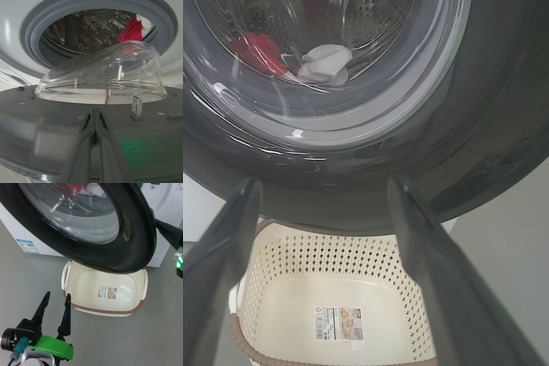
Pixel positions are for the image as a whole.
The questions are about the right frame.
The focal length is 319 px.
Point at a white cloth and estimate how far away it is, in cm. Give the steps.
Location: (325, 63)
Opposite edges: (322, 83), (326, 43)
Size in pixels = √((326 − 322)² + (83 − 43)²) = 40 px
Real size ≈ 6.3 cm
Depth = focal length × real size / size in pixels = 319 × 6.3 / 40 = 50.2 cm
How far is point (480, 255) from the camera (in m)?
0.689
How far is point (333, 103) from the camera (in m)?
0.448
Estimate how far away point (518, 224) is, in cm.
77.7
